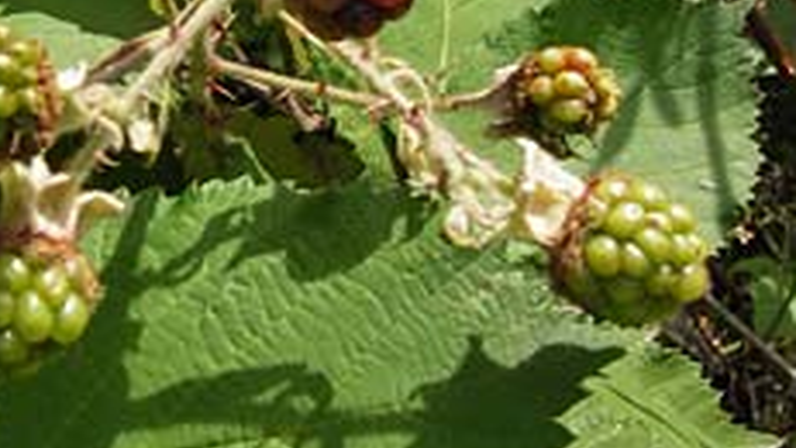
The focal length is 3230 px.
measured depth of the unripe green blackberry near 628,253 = 12 inches
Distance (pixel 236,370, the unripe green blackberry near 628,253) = 2 inches
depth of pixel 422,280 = 13 inches
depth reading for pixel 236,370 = 13 inches
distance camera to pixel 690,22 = 15 inches
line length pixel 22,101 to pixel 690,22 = 4 inches
